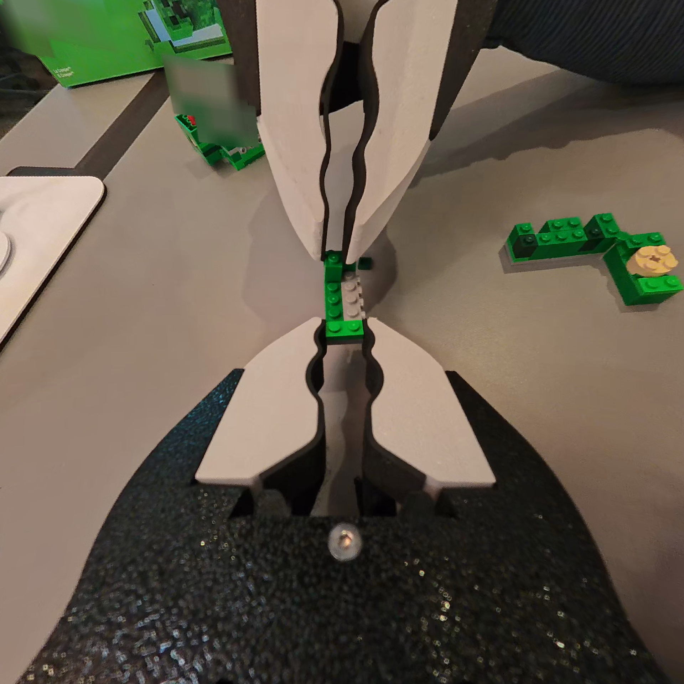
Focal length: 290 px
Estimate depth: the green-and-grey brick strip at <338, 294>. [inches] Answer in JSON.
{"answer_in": 5.2}

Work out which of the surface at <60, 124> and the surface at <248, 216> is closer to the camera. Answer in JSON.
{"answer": "surface at <248, 216>"}

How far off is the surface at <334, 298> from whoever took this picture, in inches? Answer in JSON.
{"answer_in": 5.1}

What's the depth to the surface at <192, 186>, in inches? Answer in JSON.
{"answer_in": 9.6}

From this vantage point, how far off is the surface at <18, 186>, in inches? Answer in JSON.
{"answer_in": 10.9}

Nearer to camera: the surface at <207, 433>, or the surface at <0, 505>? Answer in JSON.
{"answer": "surface at <207, 433>"}

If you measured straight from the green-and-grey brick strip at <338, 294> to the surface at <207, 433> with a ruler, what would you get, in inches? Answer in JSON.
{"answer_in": 3.2}

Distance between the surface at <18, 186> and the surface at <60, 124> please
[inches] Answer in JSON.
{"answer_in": 4.2}

